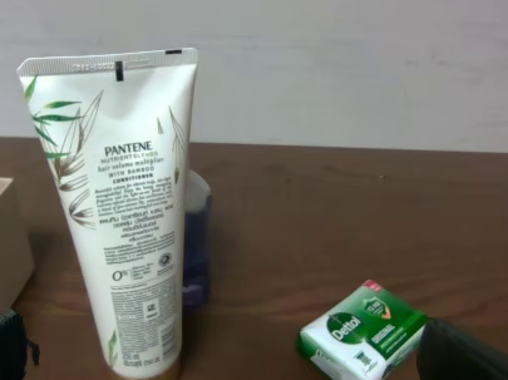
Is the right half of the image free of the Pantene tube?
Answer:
Yes
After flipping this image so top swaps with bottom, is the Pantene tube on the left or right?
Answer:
Left
